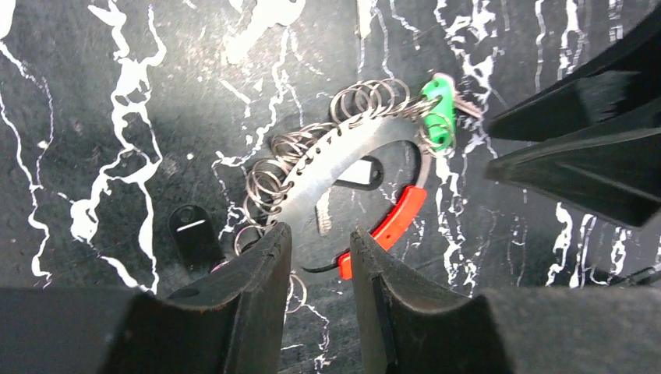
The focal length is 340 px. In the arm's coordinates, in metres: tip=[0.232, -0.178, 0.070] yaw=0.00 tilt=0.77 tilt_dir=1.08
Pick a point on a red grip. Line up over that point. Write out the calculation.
Red grip: pixel (391, 229)
Spot straight below the gripper: (284, 204)
Gap right in the image ≈ 0.075 m
Gap up in the image ≈ -0.026 m
Image right, in the arm's axes = (cos(yaw), sin(yaw)) = (cos(0.00), sin(0.00)) = (1.000, 0.000)
Image up, in the arm's axes = (-sin(yaw), cos(yaw)) = (0.000, 1.000)
Move = gap right × image right + gap up × image up = 0.075 × (1.000, 0.000) + (-0.026) × (0.000, 1.000) = (0.075, -0.026) m
New position = tip + move = (0.232, -0.178) + (0.075, -0.026) = (0.307, -0.204) m
Distance to move = √(0.075² + (-0.026)²) = 0.079 m
Lined up to begin with (within 0.02 m)? 0.079 ≥ 0.02, so no
